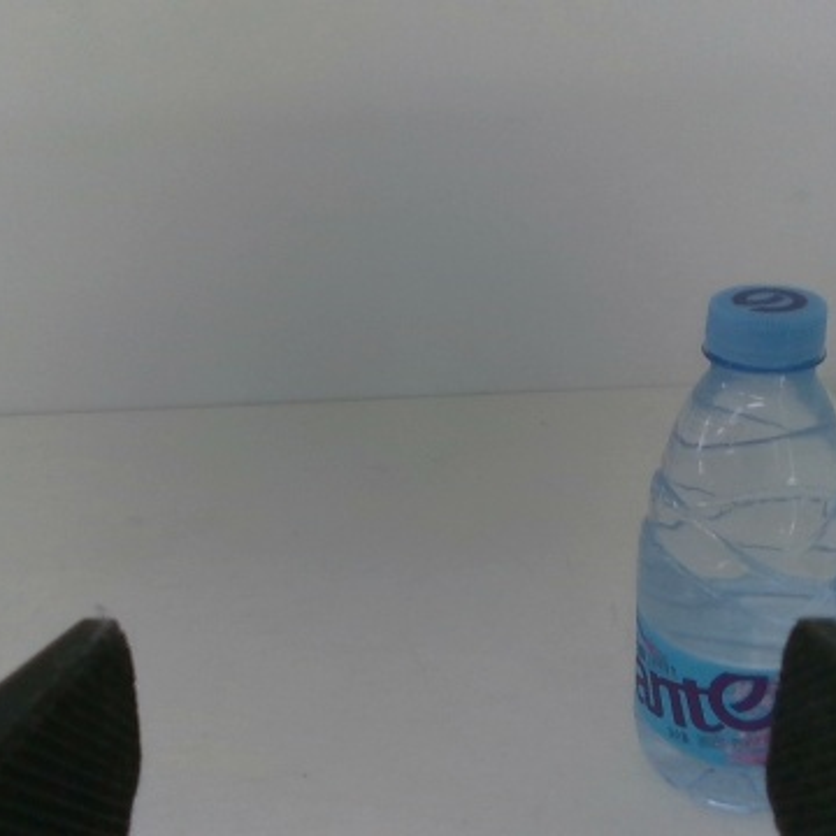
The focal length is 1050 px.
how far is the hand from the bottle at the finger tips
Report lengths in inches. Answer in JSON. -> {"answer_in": 7.7}
